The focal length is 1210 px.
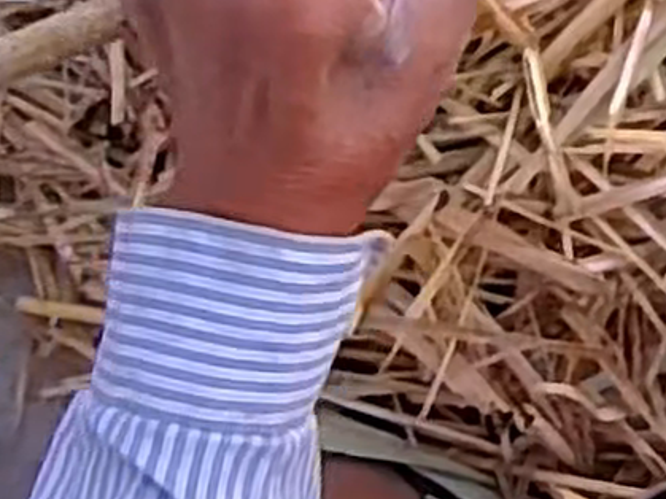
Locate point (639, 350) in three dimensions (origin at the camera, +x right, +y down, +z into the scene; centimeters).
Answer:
(19.3, 6.4, 74.8)

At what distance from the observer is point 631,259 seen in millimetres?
724

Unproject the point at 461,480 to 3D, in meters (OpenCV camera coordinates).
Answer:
(0.087, 0.156, 0.808)

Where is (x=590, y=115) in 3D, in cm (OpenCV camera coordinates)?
(14.9, -7.8, 69.1)

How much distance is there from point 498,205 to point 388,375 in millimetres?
176

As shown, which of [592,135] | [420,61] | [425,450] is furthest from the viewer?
[425,450]

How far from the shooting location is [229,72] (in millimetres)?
311

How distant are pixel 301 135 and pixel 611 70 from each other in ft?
1.335

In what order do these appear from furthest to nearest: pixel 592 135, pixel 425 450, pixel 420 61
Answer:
pixel 425 450, pixel 592 135, pixel 420 61

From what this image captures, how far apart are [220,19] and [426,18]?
0.182 feet

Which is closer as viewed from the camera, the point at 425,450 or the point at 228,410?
the point at 228,410

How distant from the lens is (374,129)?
1.068ft

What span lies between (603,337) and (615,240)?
0.207 ft

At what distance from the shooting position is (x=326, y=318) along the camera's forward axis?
0.347 metres

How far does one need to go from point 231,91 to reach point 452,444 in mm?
550

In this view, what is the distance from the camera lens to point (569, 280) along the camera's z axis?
71.7 cm

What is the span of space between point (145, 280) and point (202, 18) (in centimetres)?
7.6

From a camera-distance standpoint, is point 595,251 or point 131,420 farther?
point 595,251

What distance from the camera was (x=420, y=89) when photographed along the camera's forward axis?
328mm

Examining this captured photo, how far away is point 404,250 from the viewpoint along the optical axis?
731mm

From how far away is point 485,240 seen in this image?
2.293 ft

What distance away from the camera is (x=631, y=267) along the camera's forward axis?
727 mm

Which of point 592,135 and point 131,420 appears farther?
point 592,135
